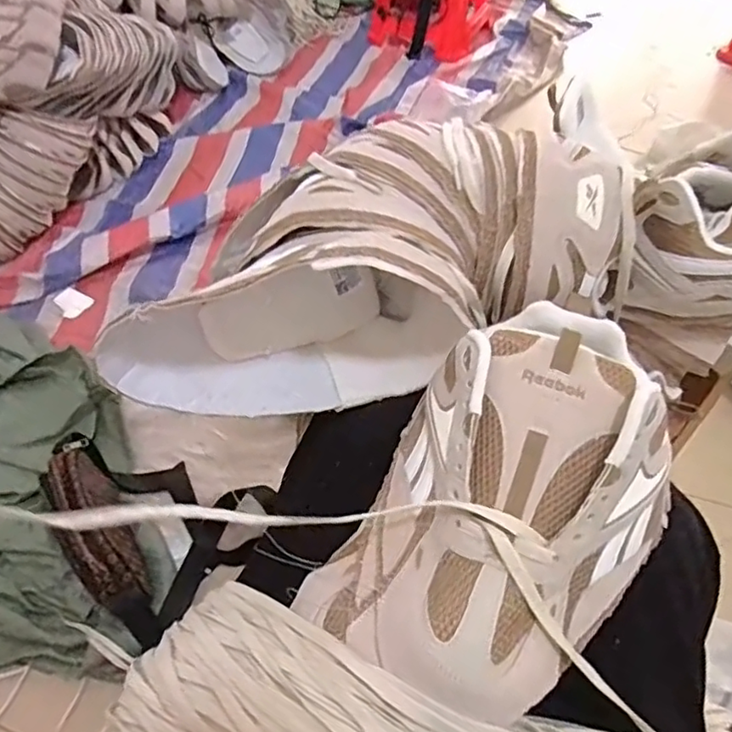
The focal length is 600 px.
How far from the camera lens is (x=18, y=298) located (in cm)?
119.6

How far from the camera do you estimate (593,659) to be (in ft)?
1.174

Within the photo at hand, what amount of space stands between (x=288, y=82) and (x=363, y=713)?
1.667 m

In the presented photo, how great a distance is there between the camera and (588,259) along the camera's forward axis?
16.23 inches

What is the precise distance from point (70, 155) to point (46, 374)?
0.535 m

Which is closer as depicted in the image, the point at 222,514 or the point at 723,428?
the point at 222,514

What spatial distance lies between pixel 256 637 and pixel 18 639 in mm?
591

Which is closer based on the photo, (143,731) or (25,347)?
(143,731)

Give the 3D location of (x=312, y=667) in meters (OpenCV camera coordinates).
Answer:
(-0.029, 0.165, 0.328)

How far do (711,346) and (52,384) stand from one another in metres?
0.912

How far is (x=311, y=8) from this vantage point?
6.057 ft

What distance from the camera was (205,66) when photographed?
65.05 inches

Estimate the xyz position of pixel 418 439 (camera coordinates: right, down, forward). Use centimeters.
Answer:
(3.4, 4.7, 38.7)

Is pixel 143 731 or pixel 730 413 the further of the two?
pixel 730 413

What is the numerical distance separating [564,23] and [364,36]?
2.083 feet

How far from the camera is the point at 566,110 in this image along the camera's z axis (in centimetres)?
47.0

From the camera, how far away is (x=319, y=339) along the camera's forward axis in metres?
0.480

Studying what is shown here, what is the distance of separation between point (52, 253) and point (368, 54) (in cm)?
108.4

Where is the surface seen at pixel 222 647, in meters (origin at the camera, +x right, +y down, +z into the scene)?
(-0.087, 0.169, 0.362)

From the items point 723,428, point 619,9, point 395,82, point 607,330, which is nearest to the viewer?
point 607,330

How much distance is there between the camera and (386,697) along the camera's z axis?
0.308 metres

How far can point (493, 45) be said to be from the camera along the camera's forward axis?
5.795ft

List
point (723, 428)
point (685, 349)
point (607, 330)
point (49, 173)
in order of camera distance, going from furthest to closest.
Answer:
point (49, 173) > point (723, 428) > point (685, 349) > point (607, 330)
